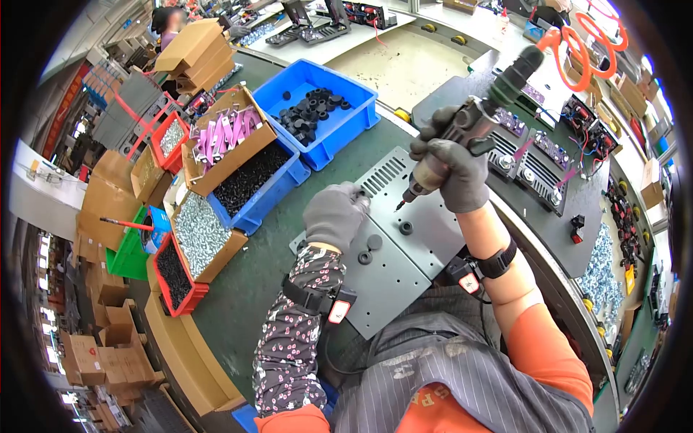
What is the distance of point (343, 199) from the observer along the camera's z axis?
0.32m

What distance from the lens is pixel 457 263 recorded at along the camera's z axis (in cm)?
28.5

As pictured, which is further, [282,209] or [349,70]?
[349,70]

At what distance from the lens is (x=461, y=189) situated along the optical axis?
0.22 metres

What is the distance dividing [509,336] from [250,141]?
54.7 cm

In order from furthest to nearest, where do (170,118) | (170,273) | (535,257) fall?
(170,118) > (170,273) > (535,257)

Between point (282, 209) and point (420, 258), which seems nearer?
point (420, 258)

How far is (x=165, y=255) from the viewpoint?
447 millimetres

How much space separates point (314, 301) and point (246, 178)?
32.8 cm

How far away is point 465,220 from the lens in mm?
253

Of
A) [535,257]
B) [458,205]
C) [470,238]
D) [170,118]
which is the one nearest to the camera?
[458,205]

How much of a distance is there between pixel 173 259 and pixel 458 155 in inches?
25.46

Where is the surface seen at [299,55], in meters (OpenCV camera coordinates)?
(-0.184, -0.631, 0.645)

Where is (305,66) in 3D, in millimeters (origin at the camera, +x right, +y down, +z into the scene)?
(-118, -434, 494)

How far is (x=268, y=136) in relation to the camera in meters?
0.40

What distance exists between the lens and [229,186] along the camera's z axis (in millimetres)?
444

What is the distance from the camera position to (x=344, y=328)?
372 millimetres

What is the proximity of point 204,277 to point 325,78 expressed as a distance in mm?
568

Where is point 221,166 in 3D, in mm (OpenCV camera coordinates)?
(-249, -112, 376)

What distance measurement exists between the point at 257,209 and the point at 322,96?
33.4cm

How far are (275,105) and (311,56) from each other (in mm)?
302

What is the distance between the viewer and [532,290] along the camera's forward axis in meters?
0.24

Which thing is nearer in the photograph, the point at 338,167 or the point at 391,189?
the point at 391,189
